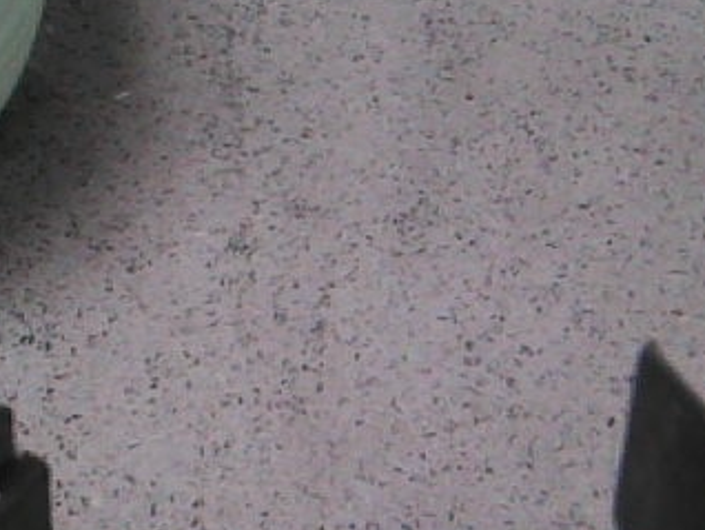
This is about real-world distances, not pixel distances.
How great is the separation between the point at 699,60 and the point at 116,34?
0.634ft

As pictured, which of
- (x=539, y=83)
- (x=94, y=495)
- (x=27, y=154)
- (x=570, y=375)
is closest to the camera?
(x=94, y=495)

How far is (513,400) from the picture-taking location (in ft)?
0.967

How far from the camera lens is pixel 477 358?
30.1cm

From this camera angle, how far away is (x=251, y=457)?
0.928 feet

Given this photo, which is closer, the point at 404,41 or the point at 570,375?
the point at 570,375

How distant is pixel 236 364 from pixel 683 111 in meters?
0.165

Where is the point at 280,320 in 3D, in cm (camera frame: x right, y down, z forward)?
(-2.0, 1.5, 30.4)

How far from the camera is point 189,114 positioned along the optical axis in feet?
1.118

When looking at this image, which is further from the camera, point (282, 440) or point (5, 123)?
point (5, 123)

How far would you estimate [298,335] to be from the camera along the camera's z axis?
302mm

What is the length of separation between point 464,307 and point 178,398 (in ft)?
0.272

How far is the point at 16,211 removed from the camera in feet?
1.044

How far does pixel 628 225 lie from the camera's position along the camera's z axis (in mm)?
326

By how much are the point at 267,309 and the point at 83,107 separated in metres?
0.094

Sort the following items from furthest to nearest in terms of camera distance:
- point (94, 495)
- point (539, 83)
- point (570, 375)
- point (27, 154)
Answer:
point (539, 83) → point (27, 154) → point (570, 375) → point (94, 495)

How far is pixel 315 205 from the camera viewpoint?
325 mm

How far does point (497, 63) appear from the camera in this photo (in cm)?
35.8

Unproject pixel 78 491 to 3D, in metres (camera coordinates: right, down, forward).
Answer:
(-0.069, 0.056, 0.277)

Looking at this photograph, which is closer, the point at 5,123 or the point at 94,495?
the point at 94,495

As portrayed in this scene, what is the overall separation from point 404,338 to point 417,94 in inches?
3.49

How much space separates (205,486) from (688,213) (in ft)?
0.531

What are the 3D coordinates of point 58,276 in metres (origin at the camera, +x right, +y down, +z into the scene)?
(-0.083, 0.003, 0.308)
